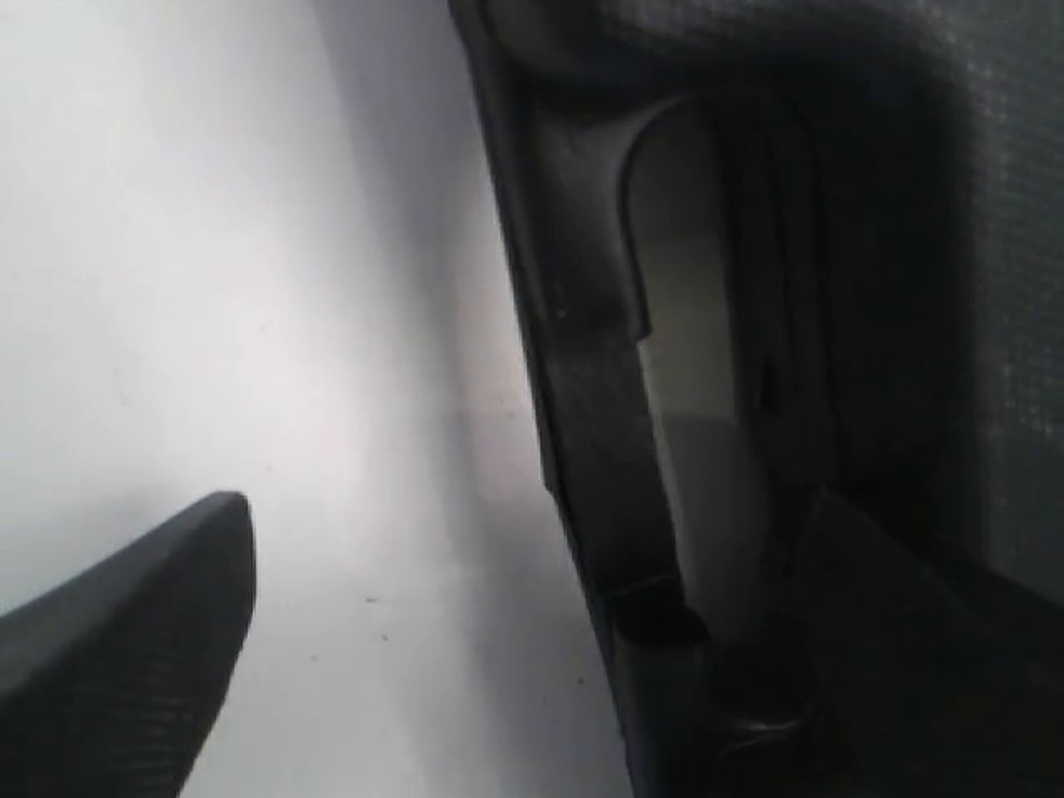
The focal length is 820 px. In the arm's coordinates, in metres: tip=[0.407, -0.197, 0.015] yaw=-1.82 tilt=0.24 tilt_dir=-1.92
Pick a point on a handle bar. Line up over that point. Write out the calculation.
Handle bar: pixel (582, 401)
Spot straight below the gripper: (493, 464)
Gap right in the image ≈ 0.005 m
Gap up in the image ≈ 0.027 m
Image right, in the arm's axes = (cos(yaw), sin(yaw)) = (cos(-1.82), sin(-1.82)) = (-0.247, -0.969)
Image up, in the arm's axes = (-sin(yaw), cos(yaw)) = (0.969, -0.247)
Move = gap right * image right + gap up * image up = 0.005 * (-0.247, -0.969) + 0.027 * (0.969, -0.247) = (0.025, -0.012) m
Goal = tip + move = (0.407, -0.197) + (0.025, -0.012) = (0.432, -0.209) m
Length of the move = sqrt(0.025^2 + (-0.012)^2) = 0.028 m
Lined up before moving (within 0.02 m)? 0.028 >= 0.02, so no
